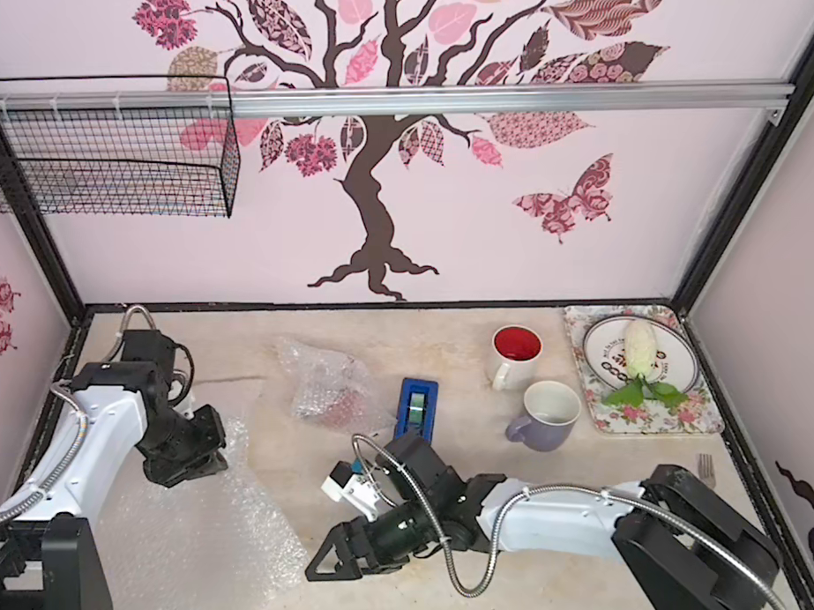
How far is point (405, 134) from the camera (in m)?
1.021
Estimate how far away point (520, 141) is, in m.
1.039
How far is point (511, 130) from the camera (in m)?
1.020
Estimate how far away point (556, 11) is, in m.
0.872
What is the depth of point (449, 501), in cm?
72.8
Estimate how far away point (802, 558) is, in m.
0.964
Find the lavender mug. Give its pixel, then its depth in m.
(551, 408), 1.024 m
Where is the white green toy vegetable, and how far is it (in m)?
(640, 340), 1.127 m
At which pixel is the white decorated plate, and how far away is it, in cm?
(677, 361), 112.9 cm
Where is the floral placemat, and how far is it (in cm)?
(607, 418), 106.3 cm
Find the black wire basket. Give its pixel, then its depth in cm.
(170, 147), 96.6 cm
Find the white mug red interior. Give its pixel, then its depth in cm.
(515, 350), 108.3 cm
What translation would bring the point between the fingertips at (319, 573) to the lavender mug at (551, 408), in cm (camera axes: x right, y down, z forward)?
36.0, -19.9, 20.0
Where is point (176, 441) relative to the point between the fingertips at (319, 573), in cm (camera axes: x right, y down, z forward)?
-16.2, -18.0, -7.8
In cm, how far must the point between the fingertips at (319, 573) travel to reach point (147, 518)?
27.5
